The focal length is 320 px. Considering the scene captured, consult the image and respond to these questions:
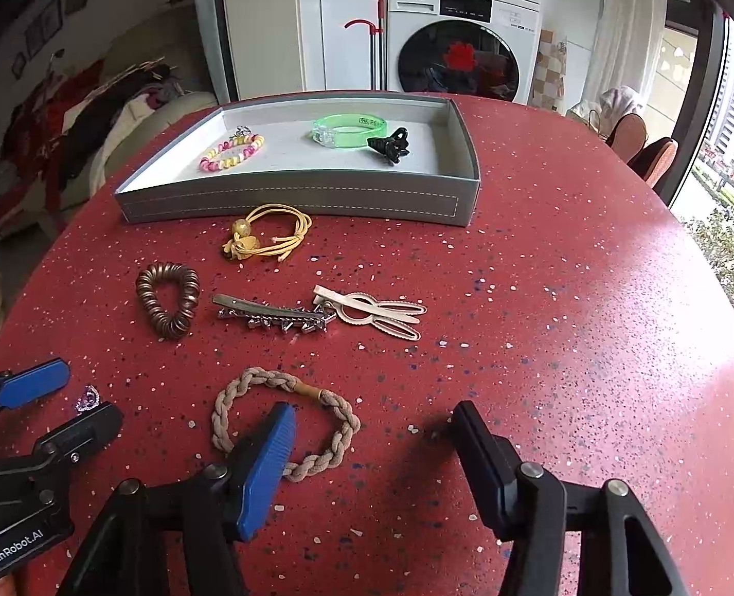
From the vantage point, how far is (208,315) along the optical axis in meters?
0.16

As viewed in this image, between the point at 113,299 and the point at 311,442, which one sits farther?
the point at 113,299

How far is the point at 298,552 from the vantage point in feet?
0.28

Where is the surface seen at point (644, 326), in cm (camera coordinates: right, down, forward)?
(17.9, 1.3, 14.6)

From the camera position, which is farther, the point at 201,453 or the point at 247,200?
the point at 247,200

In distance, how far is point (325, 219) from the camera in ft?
0.67

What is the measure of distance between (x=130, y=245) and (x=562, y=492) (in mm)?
303

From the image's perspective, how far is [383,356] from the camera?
14.0 centimetres

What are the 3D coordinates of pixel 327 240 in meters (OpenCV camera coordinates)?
(-0.024, -0.035, 0.190)

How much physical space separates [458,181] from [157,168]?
0.914 feet

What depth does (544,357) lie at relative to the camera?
136 millimetres

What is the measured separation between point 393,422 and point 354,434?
0.02 metres

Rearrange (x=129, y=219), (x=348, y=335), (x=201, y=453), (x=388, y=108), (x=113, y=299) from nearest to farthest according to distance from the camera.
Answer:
1. (x=201, y=453)
2. (x=348, y=335)
3. (x=113, y=299)
4. (x=129, y=219)
5. (x=388, y=108)

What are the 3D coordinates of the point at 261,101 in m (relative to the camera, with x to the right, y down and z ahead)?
(-0.130, -0.249, 0.324)

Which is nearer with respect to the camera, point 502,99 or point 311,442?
point 311,442

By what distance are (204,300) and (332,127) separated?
0.24m

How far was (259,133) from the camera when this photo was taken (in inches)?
12.56

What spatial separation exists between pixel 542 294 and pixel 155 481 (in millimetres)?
221

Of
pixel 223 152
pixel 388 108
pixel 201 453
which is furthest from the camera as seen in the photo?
pixel 388 108

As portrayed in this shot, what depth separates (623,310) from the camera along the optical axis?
154mm

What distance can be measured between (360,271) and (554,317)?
0.11m

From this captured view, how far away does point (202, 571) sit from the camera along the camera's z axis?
0.04 meters

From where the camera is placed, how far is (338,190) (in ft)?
0.61
